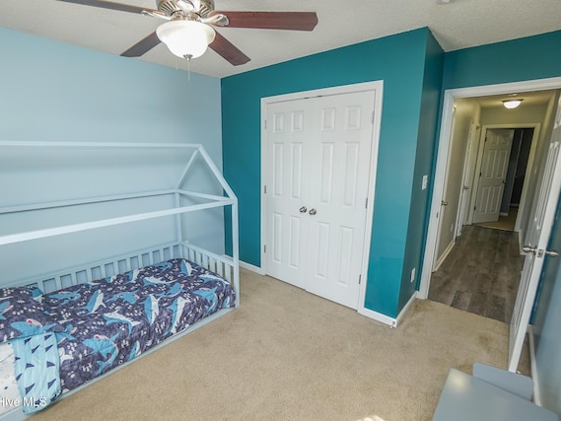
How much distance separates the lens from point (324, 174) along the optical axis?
107 inches

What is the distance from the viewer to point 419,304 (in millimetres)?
2871

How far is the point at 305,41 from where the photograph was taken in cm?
228

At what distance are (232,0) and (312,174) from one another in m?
1.57

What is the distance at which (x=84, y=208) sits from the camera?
2531 mm

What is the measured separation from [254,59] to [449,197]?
299cm

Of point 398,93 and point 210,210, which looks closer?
point 398,93

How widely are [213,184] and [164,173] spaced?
651 mm

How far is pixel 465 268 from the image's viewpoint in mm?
3769

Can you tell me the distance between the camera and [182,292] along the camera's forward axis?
94.8 inches

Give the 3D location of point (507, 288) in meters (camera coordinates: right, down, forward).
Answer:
(2.55, 0.88, 3.25)

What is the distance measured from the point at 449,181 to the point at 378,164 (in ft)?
5.73

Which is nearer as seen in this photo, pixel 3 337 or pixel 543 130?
pixel 3 337

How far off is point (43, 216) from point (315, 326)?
2.51 metres

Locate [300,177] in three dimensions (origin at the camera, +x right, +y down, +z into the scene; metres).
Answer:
(0.20, -0.34, 2.92)

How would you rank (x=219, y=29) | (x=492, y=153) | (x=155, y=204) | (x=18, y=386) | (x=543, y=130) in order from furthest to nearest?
(x=492, y=153), (x=543, y=130), (x=155, y=204), (x=219, y=29), (x=18, y=386)

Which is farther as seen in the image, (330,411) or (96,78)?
(96,78)

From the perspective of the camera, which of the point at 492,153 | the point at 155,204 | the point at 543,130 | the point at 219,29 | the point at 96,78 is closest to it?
the point at 219,29

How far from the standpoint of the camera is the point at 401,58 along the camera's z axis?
7.06 ft

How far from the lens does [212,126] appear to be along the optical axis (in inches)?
136

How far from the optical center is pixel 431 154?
105 inches

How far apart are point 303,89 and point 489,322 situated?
274 cm

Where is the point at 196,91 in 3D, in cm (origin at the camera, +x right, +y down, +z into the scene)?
(-97, -138, 321)
